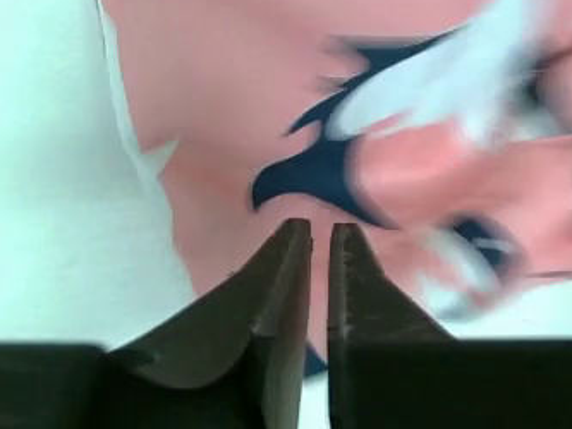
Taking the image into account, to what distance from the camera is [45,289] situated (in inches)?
10.69

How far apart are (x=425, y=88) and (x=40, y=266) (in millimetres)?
159

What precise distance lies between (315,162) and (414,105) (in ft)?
0.137

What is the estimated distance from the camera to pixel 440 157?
0.836ft

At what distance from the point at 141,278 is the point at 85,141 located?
0.063 m

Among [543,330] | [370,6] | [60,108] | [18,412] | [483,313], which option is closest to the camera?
[18,412]

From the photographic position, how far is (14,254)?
261mm

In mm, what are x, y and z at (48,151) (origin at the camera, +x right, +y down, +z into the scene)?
(-83, -22, 243)

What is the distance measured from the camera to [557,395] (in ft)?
0.132

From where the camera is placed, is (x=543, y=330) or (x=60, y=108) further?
(x=543, y=330)

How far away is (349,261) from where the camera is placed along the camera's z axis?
0.363 ft

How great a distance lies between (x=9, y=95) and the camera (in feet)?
0.756

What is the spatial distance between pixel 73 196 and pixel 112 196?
14mm

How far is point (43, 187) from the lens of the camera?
0.250m

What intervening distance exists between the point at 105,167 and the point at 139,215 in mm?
24

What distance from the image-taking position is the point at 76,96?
0.235 meters

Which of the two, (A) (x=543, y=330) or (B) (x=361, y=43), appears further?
(A) (x=543, y=330)

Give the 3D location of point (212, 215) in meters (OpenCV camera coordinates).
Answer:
(-0.027, 0.000, 0.252)

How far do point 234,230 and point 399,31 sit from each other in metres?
0.095

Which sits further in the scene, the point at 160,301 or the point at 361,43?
the point at 361,43

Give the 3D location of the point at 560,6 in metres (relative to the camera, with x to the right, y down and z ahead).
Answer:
(0.098, -0.075, 0.229)

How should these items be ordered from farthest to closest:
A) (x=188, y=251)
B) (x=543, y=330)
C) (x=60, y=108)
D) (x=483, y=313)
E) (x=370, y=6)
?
1. (x=543, y=330)
2. (x=188, y=251)
3. (x=60, y=108)
4. (x=370, y=6)
5. (x=483, y=313)

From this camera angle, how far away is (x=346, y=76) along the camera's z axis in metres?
0.227
